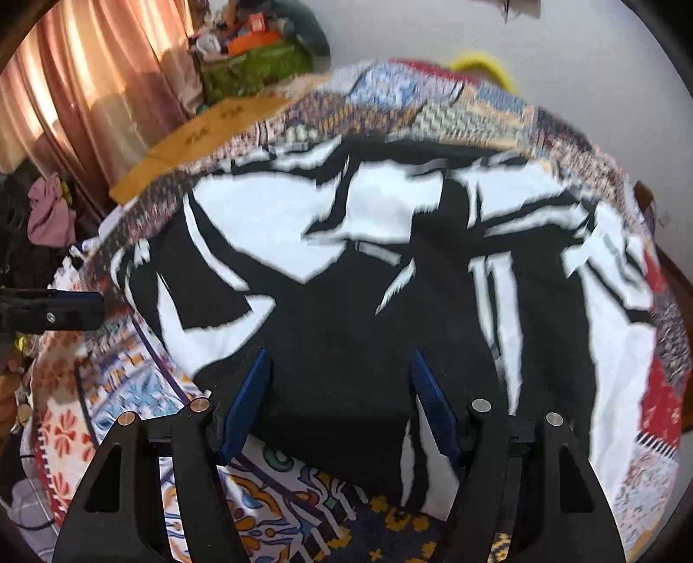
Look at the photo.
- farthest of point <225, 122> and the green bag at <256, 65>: The green bag at <256, 65>.
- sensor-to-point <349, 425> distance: 10 centimetres.
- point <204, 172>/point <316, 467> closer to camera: Point <316, 467>.
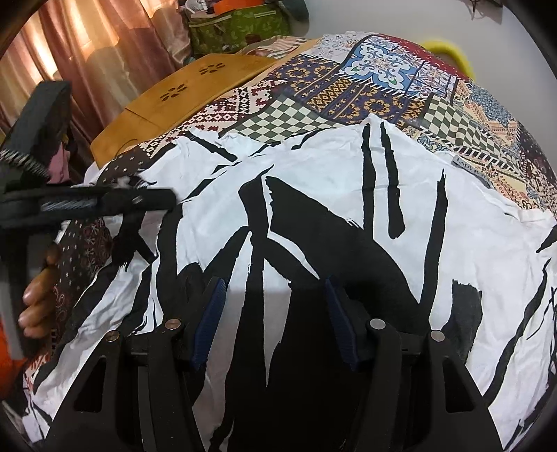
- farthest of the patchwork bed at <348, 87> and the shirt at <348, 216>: The patchwork bed.
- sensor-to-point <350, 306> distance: 9 centimetres.
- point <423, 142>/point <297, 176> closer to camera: Point <297, 176>.
